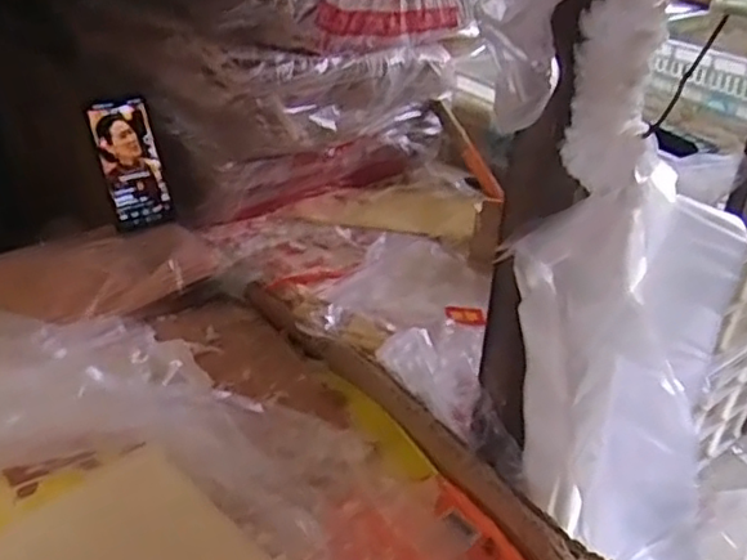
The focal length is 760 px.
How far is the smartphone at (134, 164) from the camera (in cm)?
90.7
